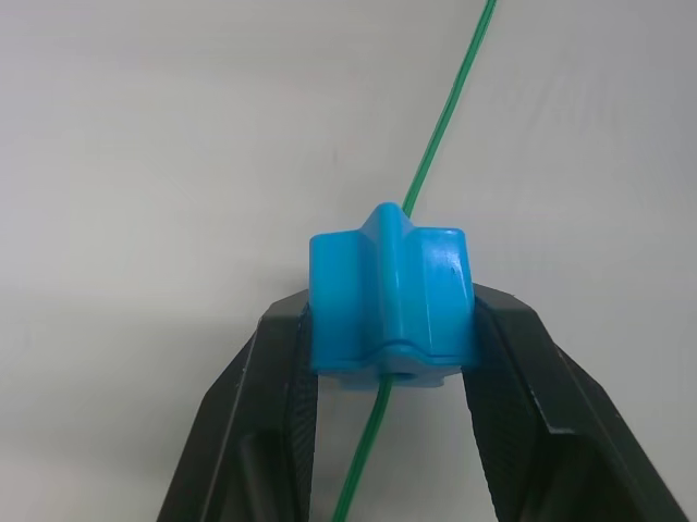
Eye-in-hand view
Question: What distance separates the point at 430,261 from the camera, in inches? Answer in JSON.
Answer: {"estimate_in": 3.2}

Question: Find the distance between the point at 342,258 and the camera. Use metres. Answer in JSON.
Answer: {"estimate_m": 0.087}

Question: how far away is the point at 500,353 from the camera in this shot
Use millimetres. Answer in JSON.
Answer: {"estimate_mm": 68}

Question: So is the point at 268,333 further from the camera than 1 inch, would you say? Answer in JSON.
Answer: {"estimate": true}

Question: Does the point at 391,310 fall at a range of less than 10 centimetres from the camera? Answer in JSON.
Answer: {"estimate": true}

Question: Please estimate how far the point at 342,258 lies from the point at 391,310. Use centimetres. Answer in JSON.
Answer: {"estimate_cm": 1.7}

